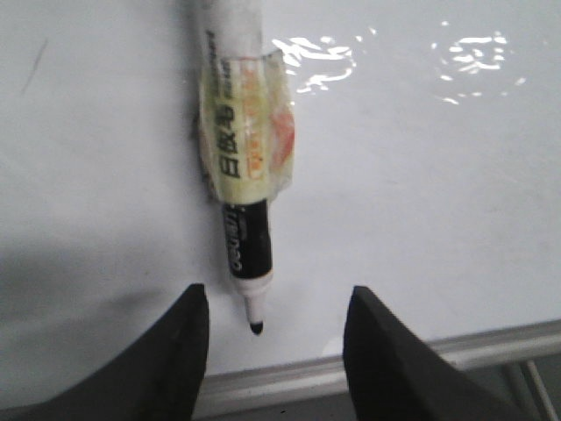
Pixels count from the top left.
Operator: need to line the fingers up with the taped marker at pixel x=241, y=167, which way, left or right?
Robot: Left
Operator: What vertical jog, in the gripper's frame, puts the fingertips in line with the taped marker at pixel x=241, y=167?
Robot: Up 0.036 m
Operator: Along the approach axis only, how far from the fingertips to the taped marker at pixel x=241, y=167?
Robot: 0.019 m
